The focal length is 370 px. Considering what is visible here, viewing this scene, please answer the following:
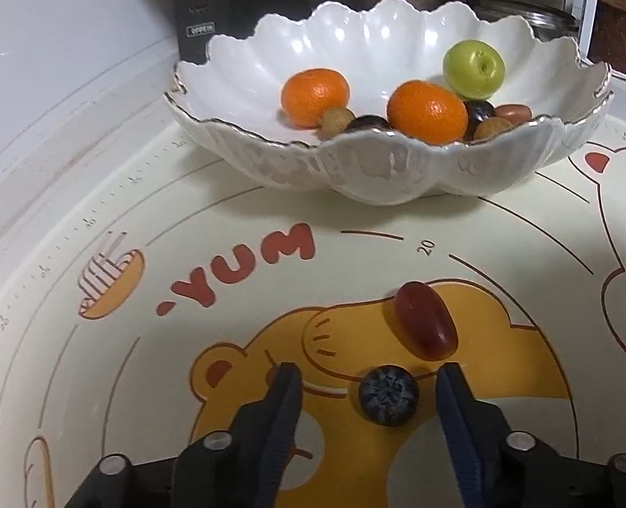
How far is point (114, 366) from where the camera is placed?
15.6 cm

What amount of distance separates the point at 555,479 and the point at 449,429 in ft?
0.129

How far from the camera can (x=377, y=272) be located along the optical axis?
16.8 centimetres

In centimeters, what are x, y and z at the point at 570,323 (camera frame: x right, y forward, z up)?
(11.1, 13.1, -2.9)

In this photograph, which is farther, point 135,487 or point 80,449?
point 80,449

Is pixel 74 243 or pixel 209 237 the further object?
pixel 74 243

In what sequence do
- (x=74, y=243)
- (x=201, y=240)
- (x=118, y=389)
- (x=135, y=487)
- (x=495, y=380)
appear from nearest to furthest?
1. (x=135, y=487)
2. (x=495, y=380)
3. (x=118, y=389)
4. (x=201, y=240)
5. (x=74, y=243)

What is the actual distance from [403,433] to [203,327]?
0.323 feet

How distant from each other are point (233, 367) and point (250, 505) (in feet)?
0.287

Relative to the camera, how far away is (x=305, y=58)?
297mm

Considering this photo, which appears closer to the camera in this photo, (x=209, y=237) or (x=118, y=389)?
(x=118, y=389)

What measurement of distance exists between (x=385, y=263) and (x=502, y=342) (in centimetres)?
6.5

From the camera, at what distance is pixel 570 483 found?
0.179 feet

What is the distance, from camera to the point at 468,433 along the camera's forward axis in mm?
74

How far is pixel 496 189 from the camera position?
0.155 meters

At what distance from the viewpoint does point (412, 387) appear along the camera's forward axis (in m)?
0.116

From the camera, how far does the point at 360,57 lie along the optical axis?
30.6cm

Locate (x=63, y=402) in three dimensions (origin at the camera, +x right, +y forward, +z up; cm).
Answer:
(-13.1, 14.6, -7.1)

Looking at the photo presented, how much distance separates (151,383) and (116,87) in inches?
13.32

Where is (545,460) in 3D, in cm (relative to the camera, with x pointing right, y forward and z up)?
(4.9, 5.9, -4.5)

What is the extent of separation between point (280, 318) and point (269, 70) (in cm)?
22.4

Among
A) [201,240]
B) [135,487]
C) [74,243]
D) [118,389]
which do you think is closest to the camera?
[135,487]

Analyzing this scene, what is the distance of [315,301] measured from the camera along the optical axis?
0.163m
